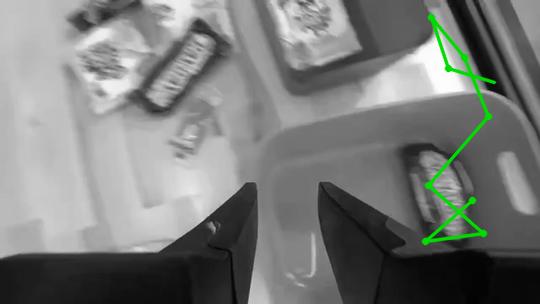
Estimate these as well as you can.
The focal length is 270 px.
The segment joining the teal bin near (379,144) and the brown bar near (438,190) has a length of six centimetres.
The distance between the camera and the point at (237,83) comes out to twenty-seven centimetres.
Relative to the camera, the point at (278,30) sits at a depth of twenty-six centimetres.
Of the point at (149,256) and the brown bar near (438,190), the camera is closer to the point at (149,256).
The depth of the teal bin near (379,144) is twenty-six centimetres.
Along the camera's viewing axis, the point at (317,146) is twenty-four centimetres out.
